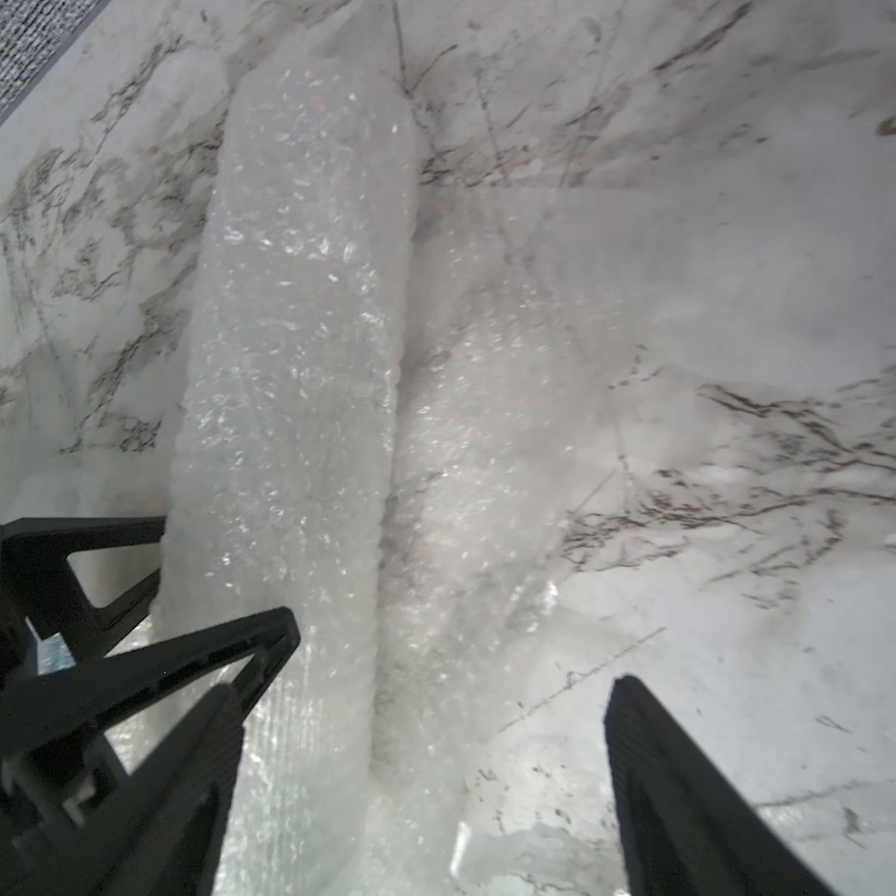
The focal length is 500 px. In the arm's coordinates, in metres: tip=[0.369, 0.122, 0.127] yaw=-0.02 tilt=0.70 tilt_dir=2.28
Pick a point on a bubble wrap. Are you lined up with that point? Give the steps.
Bubble wrap: at (277, 533)
Where the gripper would land if lowered straight down: (560, 583)
Error right in the image ≈ -0.086 m
Error up in the image ≈ 0.019 m
Image right, in the arm's axes = (cos(yaw), sin(yaw)) = (cos(-0.02), sin(-0.02)) = (1.000, -0.020)
Image up, in the arm's axes = (-sin(yaw), cos(yaw)) = (0.020, 1.000)
Move = error right * image right + error up * image up = -0.086 * (1.000, -0.020) + 0.019 * (0.020, 1.000) = (-0.086, 0.021) m
New position = tip + move = (0.369, 0.122) + (-0.086, 0.021) = (0.283, 0.143) m
Length of the move = sqrt((-0.086)^2 + 0.021^2) = 0.089 m
Lined up (within 0.02 m)? 0.089 >= 0.02, so no
